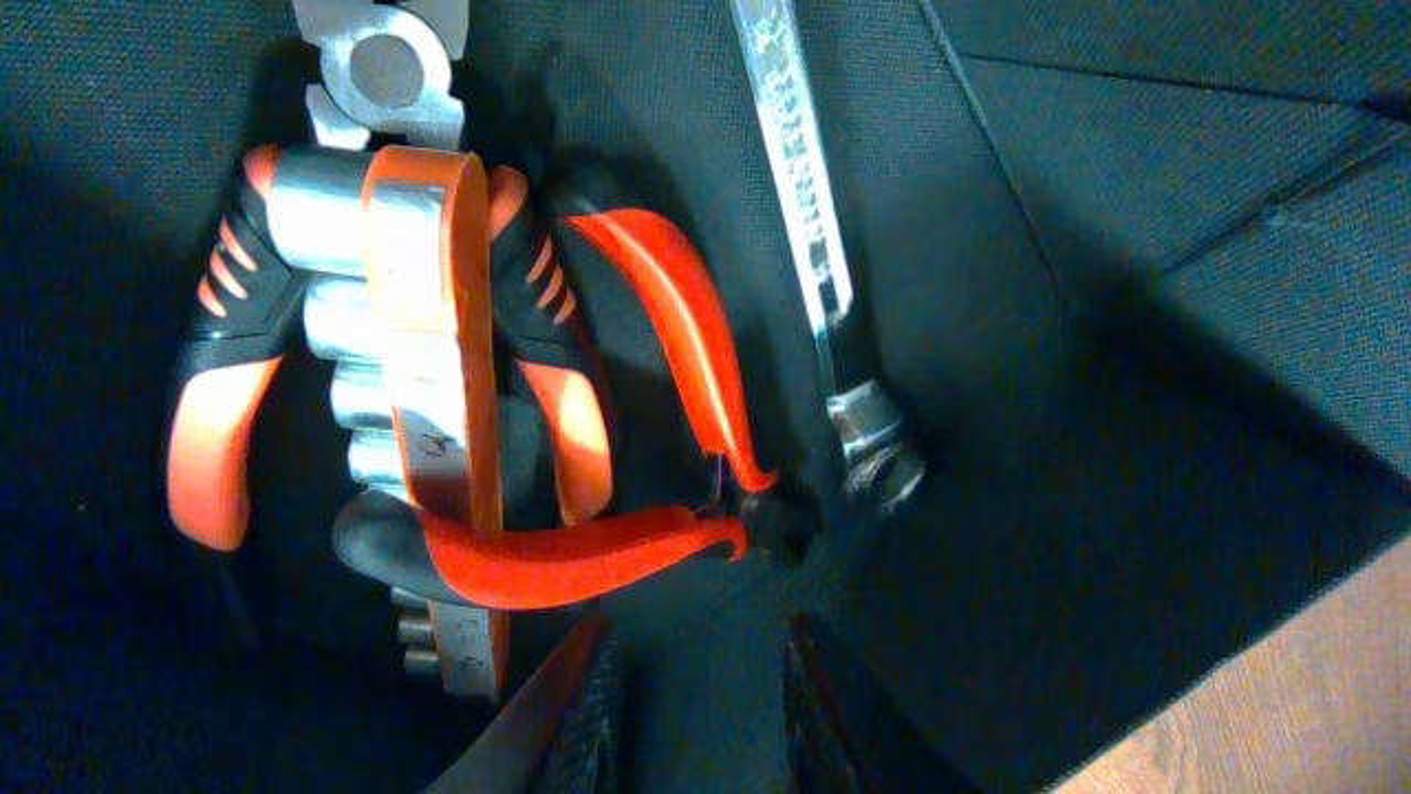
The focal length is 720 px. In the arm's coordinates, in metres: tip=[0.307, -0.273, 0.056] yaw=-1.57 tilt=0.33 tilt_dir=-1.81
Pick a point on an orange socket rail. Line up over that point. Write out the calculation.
Orange socket rail: at (419, 331)
Spot straight below the gripper: (621, 453)
Error right in the image: about -0.029 m
Error up in the image: about 0.037 m
Image right, in the arm's axes = (cos(yaw), sin(yaw)) = (cos(-1.57), sin(-1.57)) = (0.001, -1.000)
Image up, in the arm's axes = (-sin(yaw), cos(yaw)) = (1.000, 0.001)
Move = error right * image right + error up * image up = -0.029 * (0.001, -1.000) + 0.037 * (1.000, 0.001) = (0.037, 0.029) m
Target = tip + move = (0.307, -0.273) + (0.037, 0.029) = (0.344, -0.244) m
Length of the move = sqrt(0.037^2 + 0.029^2) = 0.047 m
Lined up before the move (within 0.02 m)? 0.047 >= 0.02, so no
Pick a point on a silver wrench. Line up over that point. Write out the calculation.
Silver wrench: at (814, 243)
Spot straight below the gripper: (621, 453)
Error right in the image: about 0.042 m
Error up in the image: about 0.033 m
Image right, in the arm's axes = (cos(yaw), sin(yaw)) = (cos(-1.57), sin(-1.57)) = (0.001, -1.000)
Image up, in the arm's axes = (-sin(yaw), cos(yaw)) = (1.000, 0.001)
Move = error right * image right + error up * image up = 0.042 * (0.001, -1.000) + 0.033 * (1.000, 0.001) = (0.033, -0.042) m
Target = tip + move = (0.307, -0.273) + (0.033, -0.042) = (0.340, -0.315) m
Length of the move = sqrt(0.033^2 + (-0.042)^2) = 0.053 m
Lined up before the move (within 0.02 m)? 0.053 >= 0.02, so no
